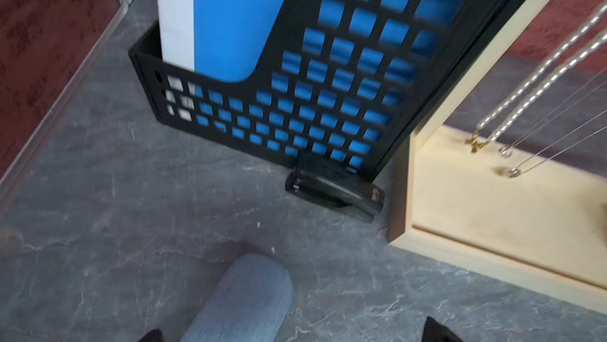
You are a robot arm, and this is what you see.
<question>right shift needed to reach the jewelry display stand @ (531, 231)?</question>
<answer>Yes.</answer>
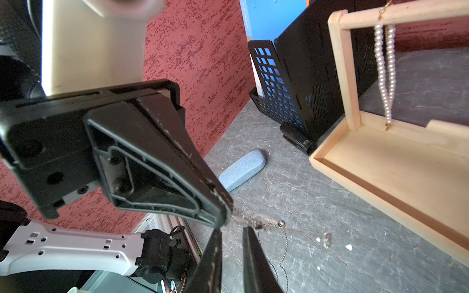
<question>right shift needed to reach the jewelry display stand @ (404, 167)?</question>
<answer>Yes.</answer>
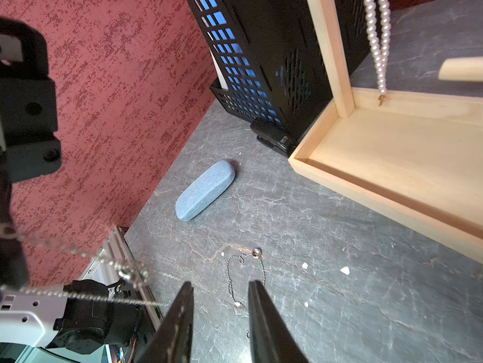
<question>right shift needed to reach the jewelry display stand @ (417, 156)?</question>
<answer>Yes.</answer>
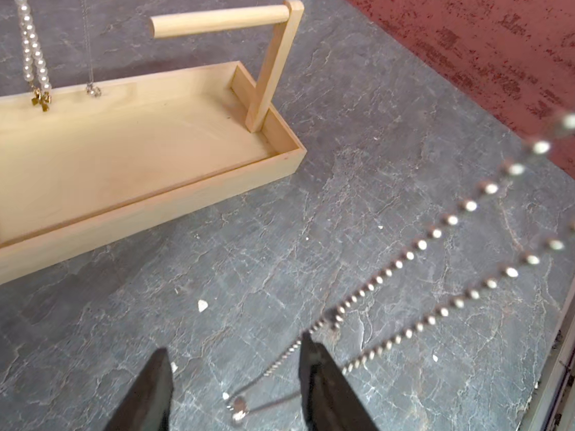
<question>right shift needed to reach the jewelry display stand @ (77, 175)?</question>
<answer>No.</answer>
